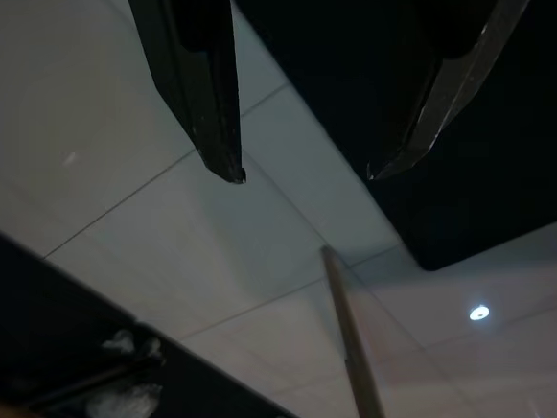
Point [63, 280]: less than 64 in from camera?
Answer: yes
Point [289, 178] and point [116, 318]: how much farther off is the second one in inches?
Answer: It's 13.9 in farther away.
what depth is point [496, 231] at
Measure in inches.
Answer: Approximately 33.5 in.
Of the two, point [263, 104] and point [404, 274], which one is farther back?
Answer: The more distant is point [404, 274].
What is the depth value of point [523, 301] in inches?
Answer: The camera is 39.3 in from point [523, 301].
how far between point [116, 318] and point [523, 301]
Measure in inches.
Answer: Roughly 45.5 in.
Report the point-to-point distance between point [496, 231] and point [263, 104]. Measure in inches.
Answer: approx 23.2 in
